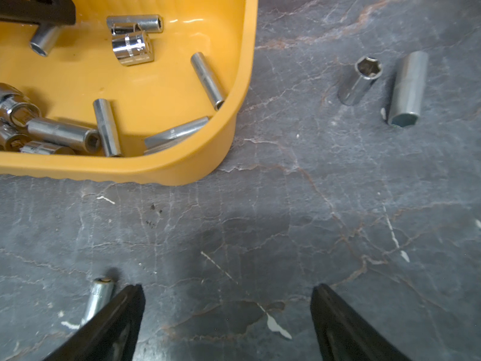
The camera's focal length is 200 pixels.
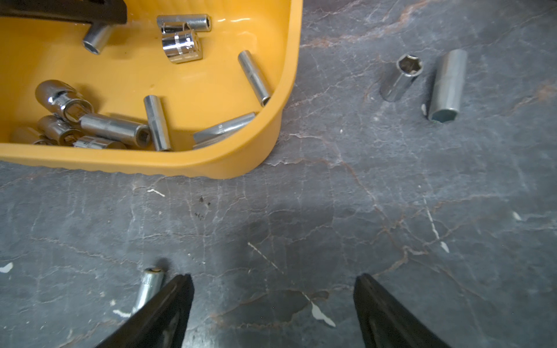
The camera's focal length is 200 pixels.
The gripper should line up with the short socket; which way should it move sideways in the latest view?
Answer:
Left
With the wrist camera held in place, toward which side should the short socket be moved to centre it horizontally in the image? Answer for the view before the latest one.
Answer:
Right
